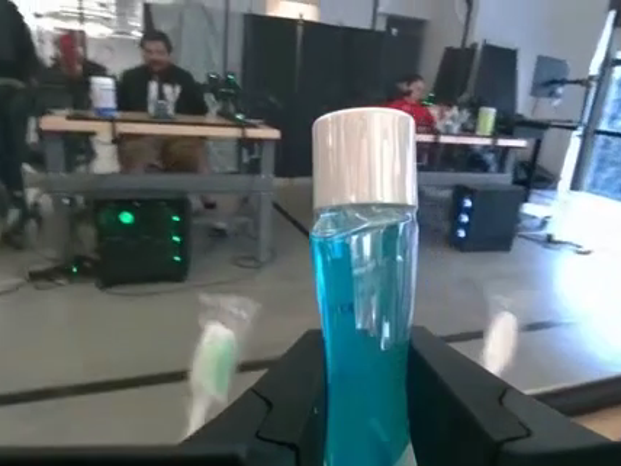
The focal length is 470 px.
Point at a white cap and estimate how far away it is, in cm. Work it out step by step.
Pixel: (364, 137)
Edges: (314, 159), (415, 155)
Apparent size = sqrt((415 - 314)**2 + (159 - 155)**2) = 101 px
Real size ~ 2.1 cm
Depth = focal length * real size / apparent size = 470 * 2.1 / 101 = 9.8 cm
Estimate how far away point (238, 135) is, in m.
2.818
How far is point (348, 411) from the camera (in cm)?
9.4
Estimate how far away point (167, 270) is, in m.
2.839
